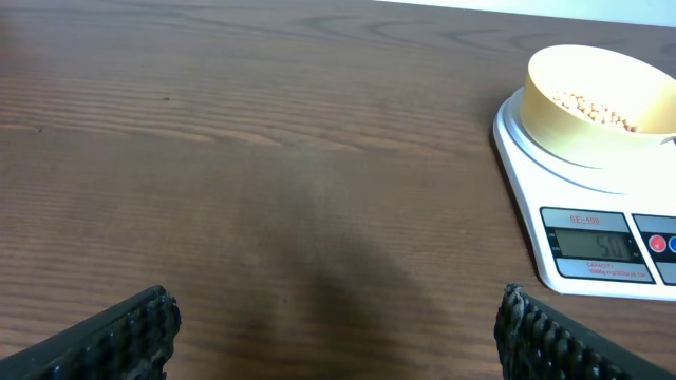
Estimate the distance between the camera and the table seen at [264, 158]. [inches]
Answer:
Close to 11.6 inches.
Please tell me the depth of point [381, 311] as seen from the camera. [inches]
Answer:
About 8.6 inches.
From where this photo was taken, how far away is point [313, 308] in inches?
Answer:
Its depth is about 8.5 inches.
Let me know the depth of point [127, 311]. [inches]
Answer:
Estimated at 3.0 inches.
